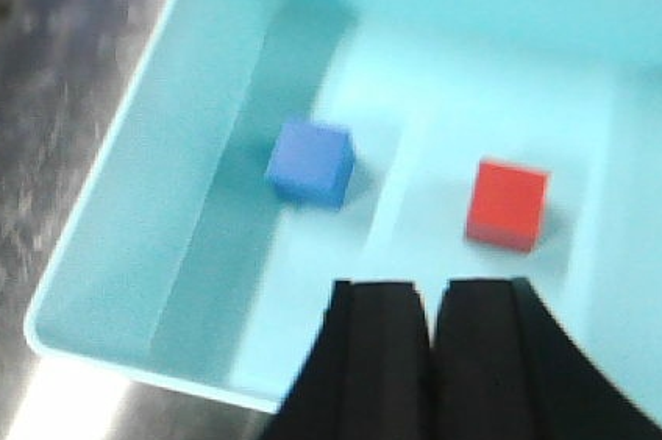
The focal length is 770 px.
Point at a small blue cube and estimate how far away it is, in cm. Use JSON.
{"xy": [313, 156], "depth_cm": 38.7}
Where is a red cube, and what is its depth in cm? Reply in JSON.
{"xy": [508, 202], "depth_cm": 36.6}
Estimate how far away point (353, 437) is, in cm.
8.3
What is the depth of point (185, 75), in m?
0.36
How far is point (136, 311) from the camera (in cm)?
35.7
